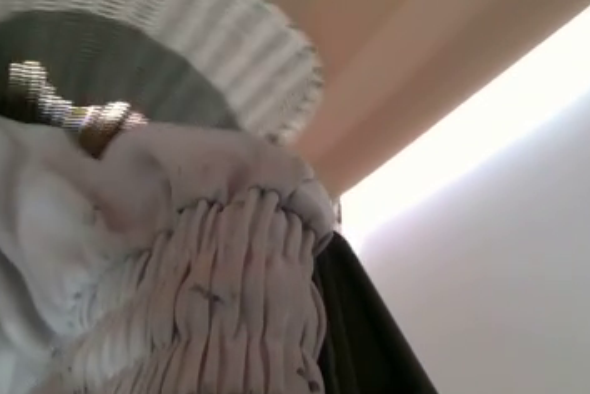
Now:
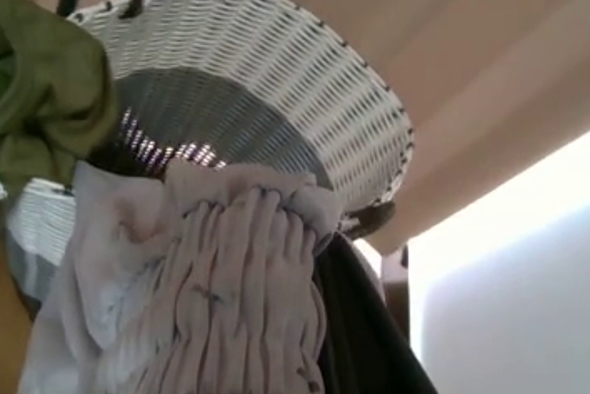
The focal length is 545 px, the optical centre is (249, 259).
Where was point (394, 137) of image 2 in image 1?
[303, 79]
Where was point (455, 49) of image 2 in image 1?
out of view
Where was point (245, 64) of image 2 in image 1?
[143, 5]
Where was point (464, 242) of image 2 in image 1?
[396, 196]
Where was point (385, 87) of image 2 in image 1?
[292, 26]
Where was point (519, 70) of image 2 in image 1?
[438, 11]
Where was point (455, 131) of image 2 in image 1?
[381, 78]
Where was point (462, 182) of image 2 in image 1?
[392, 134]
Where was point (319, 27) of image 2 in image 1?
out of view
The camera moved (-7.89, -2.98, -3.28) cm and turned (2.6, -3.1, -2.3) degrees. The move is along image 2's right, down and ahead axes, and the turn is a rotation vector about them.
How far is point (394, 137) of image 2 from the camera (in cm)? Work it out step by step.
Match in image 1: (303, 79)
Lens distortion: small
Without the rotation = (303, 79) rotated by (-2.6, 3.1, 2.3) degrees = (339, 108)
Disparity in x = 339 - 394 = -55 px
Pixels from centre = 339 - 249 = 90 px
Depth = (focal length × move right - pixels from centre × move ahead) / disparity = (545 × (-7.89) - 90 × (-3.28)) / (-55) = (-4300.05 - (-295.2)) / (-55) = -4004.85 / (-55) = 72.8 cm
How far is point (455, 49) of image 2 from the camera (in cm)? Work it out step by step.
Match in image 1: out of view, so can't triangulate
Depth ≈ 83.5 cm
